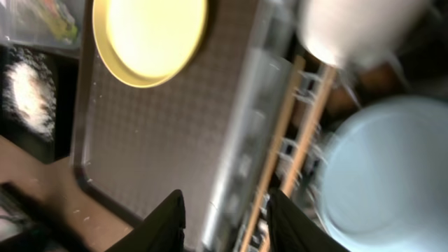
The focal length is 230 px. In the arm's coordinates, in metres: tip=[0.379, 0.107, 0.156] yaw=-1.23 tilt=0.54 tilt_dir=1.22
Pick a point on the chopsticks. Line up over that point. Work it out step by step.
Chopsticks: pixel (274, 151)
Where the gripper would land: (284, 146)
Error right in the image ~ -0.009 m
Error up in the image ~ -0.005 m
Image right, in the arm's axes = (cos(yaw), sin(yaw)) = (cos(-1.23), sin(-1.23)) = (0.334, -0.942)
Image up, in the arm's axes = (-sin(yaw), cos(yaw)) = (0.942, 0.334)
Move = error right * image right + error up * image up = -0.009 * (0.334, -0.942) + (-0.005) * (0.942, 0.334) = (-0.008, 0.007) m
New position = tip + move = (0.379, 0.107) + (-0.008, 0.007) = (0.371, 0.114) m
Distance to move = sqrt((-0.008)**2 + 0.007**2) = 0.011 m
Lined up already (within 0.02 m)? 0.011 < 0.02, so yes
